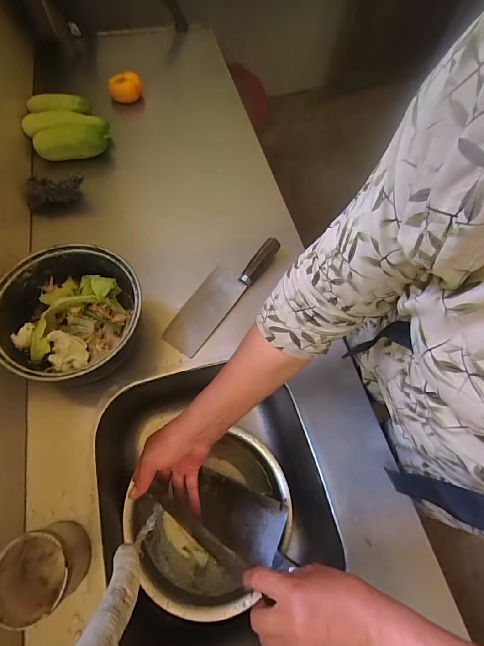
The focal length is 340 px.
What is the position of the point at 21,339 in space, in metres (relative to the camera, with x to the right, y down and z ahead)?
(-0.328, 0.022, 0.487)

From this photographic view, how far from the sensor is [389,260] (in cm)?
26.8

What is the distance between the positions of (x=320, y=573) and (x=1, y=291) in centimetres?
52.6

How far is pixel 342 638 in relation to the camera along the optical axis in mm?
339

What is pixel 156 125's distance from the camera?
79.9 cm

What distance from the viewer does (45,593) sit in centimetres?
42.5

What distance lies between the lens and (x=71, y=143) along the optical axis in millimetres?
653

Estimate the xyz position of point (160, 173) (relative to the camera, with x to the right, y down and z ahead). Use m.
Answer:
(-0.202, -0.372, 0.798)

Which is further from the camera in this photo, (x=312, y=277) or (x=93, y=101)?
(x=93, y=101)

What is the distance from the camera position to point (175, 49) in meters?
0.95

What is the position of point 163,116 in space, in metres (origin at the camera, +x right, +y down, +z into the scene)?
(-0.198, -0.516, 0.794)

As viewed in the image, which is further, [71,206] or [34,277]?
[71,206]

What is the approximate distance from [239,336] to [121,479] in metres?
0.36

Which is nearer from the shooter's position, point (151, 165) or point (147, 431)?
point (147, 431)

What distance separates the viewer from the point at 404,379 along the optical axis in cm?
41.2

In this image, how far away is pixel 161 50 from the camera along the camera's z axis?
1.01m

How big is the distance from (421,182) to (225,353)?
16.18 inches

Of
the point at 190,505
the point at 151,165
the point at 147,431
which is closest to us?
the point at 190,505

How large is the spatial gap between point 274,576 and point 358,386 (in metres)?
0.33

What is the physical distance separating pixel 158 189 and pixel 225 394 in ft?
1.98

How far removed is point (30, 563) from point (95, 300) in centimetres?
35.5

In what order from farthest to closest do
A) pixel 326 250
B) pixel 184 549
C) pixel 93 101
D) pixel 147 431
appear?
pixel 93 101
pixel 147 431
pixel 184 549
pixel 326 250

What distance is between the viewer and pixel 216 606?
1.723ft
